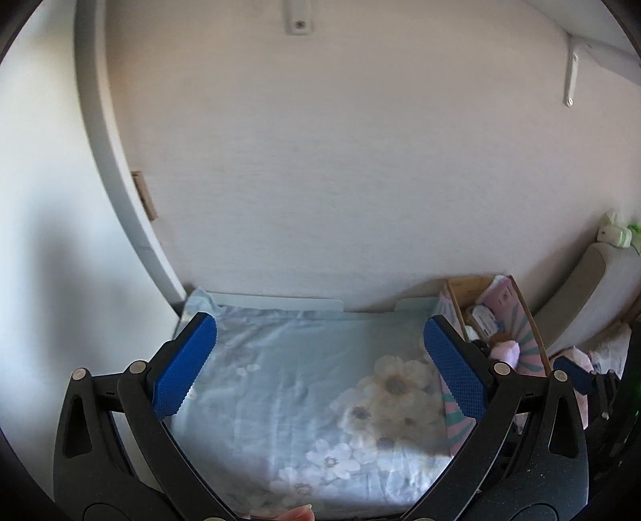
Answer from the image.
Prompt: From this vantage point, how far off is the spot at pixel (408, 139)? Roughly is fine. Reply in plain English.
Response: Its depth is about 0.25 m.

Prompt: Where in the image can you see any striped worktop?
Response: I'd need a view that shows the striped worktop, and this one doesn't.

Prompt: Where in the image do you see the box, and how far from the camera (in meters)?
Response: (521, 317), 0.32 m

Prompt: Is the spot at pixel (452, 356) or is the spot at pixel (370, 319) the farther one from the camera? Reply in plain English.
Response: The farther one is the spot at pixel (370, 319).

